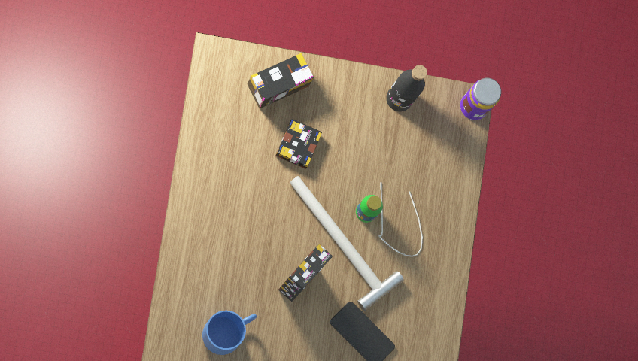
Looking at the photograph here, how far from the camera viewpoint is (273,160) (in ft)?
16.316

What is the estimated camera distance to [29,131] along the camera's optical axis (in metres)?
5.819

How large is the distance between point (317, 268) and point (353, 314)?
0.210 metres

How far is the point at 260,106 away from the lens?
4.970m

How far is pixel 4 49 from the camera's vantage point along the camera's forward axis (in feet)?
19.207

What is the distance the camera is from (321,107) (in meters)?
5.016

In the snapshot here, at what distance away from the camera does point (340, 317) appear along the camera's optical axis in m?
4.914

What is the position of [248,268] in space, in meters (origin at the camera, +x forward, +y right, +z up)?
(4.914, -0.152, -0.190)

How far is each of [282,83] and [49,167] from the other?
1.081 m

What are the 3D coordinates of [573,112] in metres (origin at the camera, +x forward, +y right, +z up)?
(6.059, 0.679, 0.182)

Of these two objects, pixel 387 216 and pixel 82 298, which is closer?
pixel 387 216

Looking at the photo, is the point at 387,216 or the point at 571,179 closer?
the point at 387,216

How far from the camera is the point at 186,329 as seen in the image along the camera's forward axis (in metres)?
4.865

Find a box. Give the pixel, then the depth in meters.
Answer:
(280, 80), 4.934 meters

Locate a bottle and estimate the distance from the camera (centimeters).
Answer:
(406, 89), 489.2 centimeters

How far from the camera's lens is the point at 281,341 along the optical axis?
489.1 cm

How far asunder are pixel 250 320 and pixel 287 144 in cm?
39.8

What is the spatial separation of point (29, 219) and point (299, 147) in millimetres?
1081
